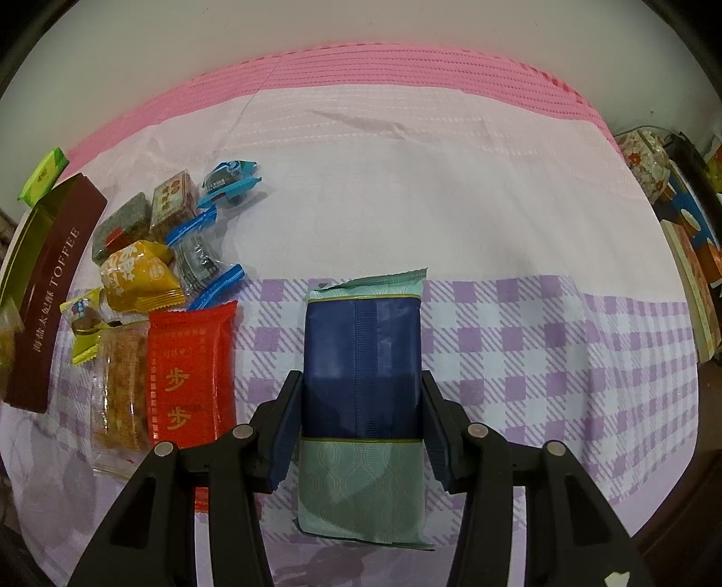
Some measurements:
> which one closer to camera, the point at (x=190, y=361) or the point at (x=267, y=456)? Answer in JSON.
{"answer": "point at (x=267, y=456)"}
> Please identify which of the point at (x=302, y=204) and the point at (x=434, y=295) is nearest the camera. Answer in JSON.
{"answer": "point at (x=434, y=295)"}
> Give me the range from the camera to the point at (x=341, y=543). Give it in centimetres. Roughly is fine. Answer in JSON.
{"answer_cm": 10}
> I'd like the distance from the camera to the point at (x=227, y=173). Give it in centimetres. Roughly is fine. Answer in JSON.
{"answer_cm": 14}
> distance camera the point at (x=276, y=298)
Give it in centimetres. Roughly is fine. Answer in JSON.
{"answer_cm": 14}
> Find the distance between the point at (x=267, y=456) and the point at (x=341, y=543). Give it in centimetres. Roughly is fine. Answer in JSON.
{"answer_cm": 7}
